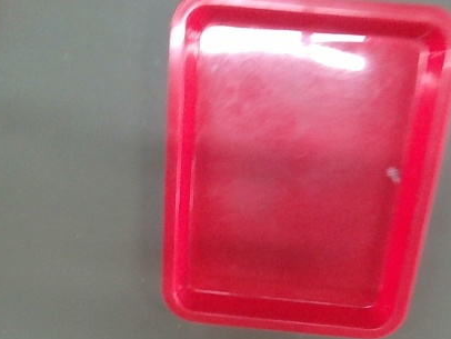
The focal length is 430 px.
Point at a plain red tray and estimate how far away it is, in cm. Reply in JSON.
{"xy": [310, 102], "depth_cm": 42.7}
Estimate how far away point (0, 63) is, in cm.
43.5
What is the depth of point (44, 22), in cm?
42.1
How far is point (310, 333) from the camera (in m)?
0.504
